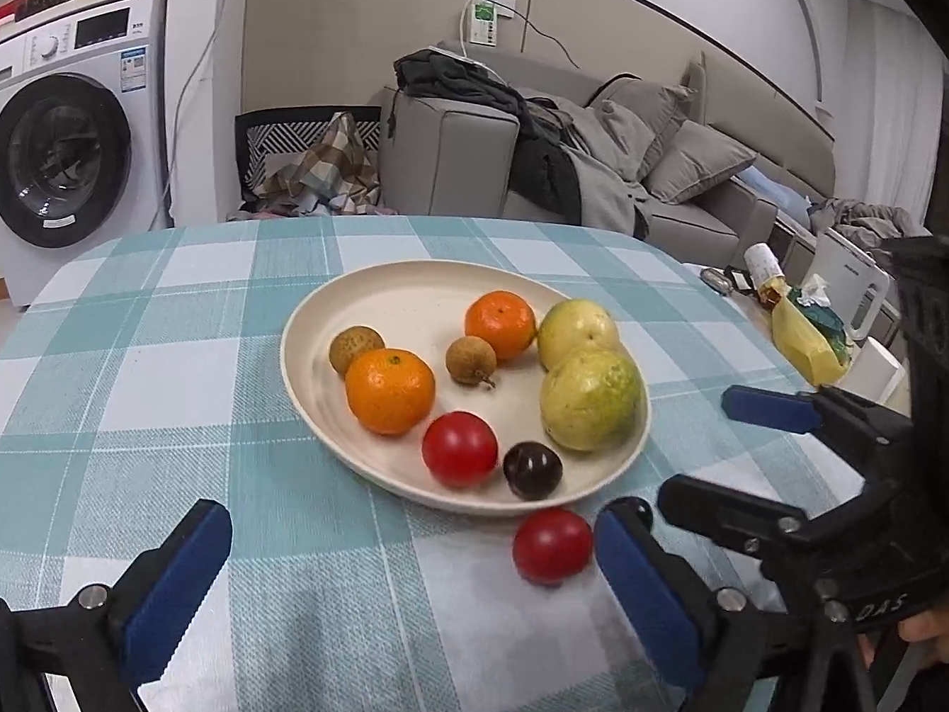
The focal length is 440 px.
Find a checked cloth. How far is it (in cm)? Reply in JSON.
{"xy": [370, 658], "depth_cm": 12.7}
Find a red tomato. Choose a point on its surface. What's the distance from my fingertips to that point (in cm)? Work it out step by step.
Where the fingertips would meet: at (409, 491), depth ~ 13.1 cm
Red tomato: at (460, 447), depth ~ 16.7 cm
Ahead = object depth - fingertip depth = 16.7 - 13.1 = 3.6 cm
Right of the fingertips ~ 2.0 cm
Down from the fingertips ~ -0.8 cm
Straight-line distance = sqrt(ahead**2 + right**2 + down**2) = sqrt(3.6**2 + 2.0**2 + (-0.8)**2) = 4.2 cm
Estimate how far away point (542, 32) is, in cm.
121.7
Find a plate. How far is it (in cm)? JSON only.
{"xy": [417, 303], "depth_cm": 28.5}
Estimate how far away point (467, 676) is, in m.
0.125
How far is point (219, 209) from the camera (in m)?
1.054
